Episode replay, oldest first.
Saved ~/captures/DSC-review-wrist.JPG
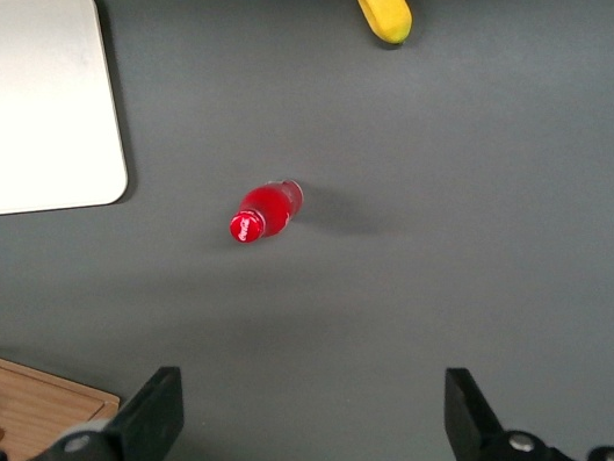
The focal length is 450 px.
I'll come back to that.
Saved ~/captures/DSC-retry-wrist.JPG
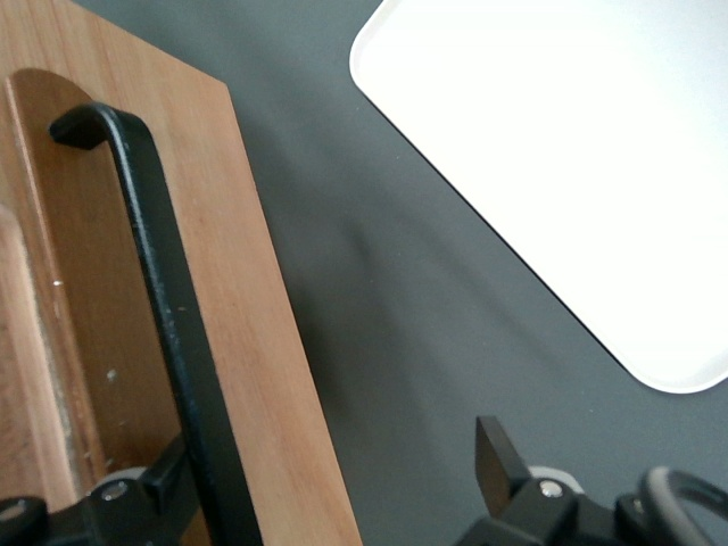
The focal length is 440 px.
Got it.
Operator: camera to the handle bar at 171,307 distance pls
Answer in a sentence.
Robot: Looking through the camera, the handle bar at 171,307 is about 5 inches away.
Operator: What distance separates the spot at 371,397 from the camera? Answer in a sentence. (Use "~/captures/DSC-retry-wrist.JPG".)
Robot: The camera's distance to the spot at 371,397 comes out to 16 inches.
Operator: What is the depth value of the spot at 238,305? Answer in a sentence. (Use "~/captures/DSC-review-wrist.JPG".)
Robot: The camera sees the spot at 238,305 at a depth of 24 inches.
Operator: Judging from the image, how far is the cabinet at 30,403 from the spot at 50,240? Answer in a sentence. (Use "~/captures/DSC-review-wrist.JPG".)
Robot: The distance separating the cabinet at 30,403 and the spot at 50,240 is roughly 8 inches.
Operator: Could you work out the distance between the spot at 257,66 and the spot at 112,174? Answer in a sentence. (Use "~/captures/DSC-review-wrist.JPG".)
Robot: The direct distance between the spot at 257,66 and the spot at 112,174 works out to 9 inches.
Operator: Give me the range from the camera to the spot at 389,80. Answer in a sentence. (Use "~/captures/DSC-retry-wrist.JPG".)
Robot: The camera's distance to the spot at 389,80 comes out to 15 inches.
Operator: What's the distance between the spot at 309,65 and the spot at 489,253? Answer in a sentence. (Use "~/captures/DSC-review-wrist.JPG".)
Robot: The segment joining the spot at 309,65 and the spot at 489,253 has a length of 13 inches.
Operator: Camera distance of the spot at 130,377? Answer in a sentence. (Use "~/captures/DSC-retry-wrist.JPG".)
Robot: The spot at 130,377 sits 6 inches from the camera.
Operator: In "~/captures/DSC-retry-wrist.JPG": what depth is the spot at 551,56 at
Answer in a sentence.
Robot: From the lens, the spot at 551,56 is about 13 inches away.
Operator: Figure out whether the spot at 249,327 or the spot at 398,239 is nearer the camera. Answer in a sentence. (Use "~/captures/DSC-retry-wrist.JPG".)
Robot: Of the spot at 398,239 and the spot at 249,327, the lower depth value goes to the spot at 249,327.
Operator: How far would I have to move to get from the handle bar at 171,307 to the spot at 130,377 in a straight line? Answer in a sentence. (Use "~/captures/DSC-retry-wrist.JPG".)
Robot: The direct distance between the handle bar at 171,307 and the spot at 130,377 works out to 2 inches.
